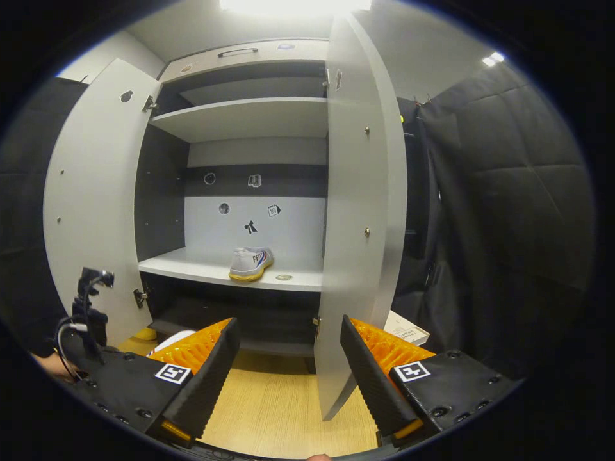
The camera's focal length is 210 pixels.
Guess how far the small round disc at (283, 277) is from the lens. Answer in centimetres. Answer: About 43.1 centimetres.
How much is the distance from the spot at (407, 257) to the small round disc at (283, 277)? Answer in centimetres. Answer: About 81.6 centimetres.
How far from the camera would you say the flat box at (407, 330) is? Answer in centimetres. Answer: About 55.4 centimetres.
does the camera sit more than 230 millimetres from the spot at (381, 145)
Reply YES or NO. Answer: NO.
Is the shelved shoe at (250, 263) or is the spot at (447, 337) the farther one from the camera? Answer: The spot at (447, 337).
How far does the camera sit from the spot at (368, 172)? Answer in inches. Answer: About 5.9 inches.
